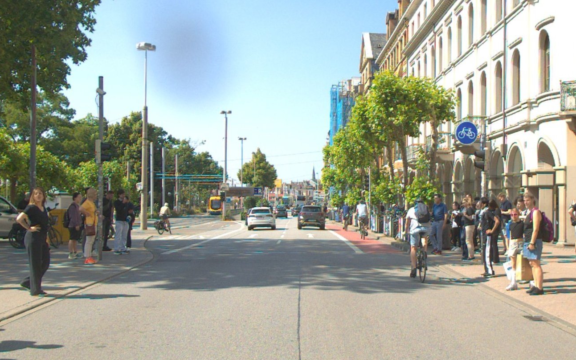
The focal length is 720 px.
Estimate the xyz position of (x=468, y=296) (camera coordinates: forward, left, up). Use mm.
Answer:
(12576, -3191, -1968)

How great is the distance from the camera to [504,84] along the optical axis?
102ft

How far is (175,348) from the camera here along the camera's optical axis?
7671 mm

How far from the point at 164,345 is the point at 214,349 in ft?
2.07

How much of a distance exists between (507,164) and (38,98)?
1916 centimetres

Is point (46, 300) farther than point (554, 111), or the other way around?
point (554, 111)

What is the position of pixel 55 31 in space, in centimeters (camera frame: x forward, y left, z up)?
(1789, 568, 344)

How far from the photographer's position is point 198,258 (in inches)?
790

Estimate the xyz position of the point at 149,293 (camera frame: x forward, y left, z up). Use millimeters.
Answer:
(12227, 2340, -1836)

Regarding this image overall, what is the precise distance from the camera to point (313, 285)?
536 inches

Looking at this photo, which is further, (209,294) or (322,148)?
(322,148)

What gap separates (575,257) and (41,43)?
54.1 ft

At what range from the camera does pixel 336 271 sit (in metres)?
16.8

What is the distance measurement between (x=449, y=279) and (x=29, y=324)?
30.5 ft

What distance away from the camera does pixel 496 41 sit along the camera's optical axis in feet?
107

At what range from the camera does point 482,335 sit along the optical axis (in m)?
8.91

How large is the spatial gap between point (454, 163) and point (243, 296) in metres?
30.6

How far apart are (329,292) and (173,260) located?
7.70 meters

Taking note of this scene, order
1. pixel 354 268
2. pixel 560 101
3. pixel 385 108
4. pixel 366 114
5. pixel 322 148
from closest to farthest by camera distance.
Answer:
pixel 354 268 → pixel 560 101 → pixel 385 108 → pixel 366 114 → pixel 322 148

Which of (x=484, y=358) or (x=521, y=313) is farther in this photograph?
(x=521, y=313)

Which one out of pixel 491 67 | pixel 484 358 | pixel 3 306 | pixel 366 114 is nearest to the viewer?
pixel 484 358

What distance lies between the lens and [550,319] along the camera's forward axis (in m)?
10.3

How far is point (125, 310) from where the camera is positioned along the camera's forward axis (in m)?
10.4
